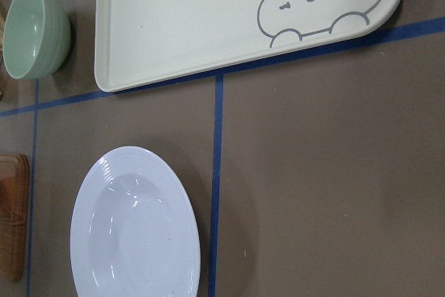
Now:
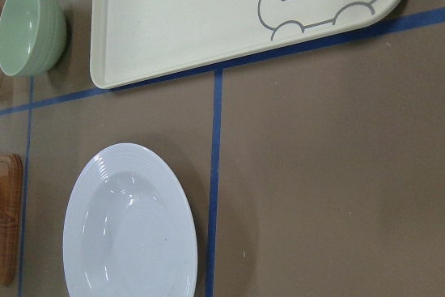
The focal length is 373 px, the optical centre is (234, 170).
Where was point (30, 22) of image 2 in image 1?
[35, 25]
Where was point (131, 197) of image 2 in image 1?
[136, 199]
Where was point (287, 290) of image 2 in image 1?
[286, 289]
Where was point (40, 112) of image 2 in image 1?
[46, 113]
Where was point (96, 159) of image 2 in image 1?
[101, 161]
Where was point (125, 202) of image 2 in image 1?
[129, 203]
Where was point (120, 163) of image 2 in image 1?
[125, 166]
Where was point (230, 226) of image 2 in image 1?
[232, 227]
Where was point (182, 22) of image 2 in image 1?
[184, 28]
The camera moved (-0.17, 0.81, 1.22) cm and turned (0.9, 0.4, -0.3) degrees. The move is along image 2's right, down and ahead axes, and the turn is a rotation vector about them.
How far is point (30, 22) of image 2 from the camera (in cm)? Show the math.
Same point in image 1: (35, 25)
Lens distortion: small
Without the rotation = (35, 25) rotated by (-0.9, -0.4, 0.3) degrees = (34, 30)
Parallax in y = 30 - 22 = 8 px, too small to triangulate
Depth by eye ~ 56.0 cm
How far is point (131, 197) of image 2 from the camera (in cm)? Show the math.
Same point in image 1: (136, 199)
Lens distortion: small
Without the rotation = (136, 199) rotated by (-0.9, -0.4, 0.3) degrees = (133, 204)
Parallax in y = 204 - 197 = 7 px, too small to triangulate
Depth by eye ~ 41.4 cm
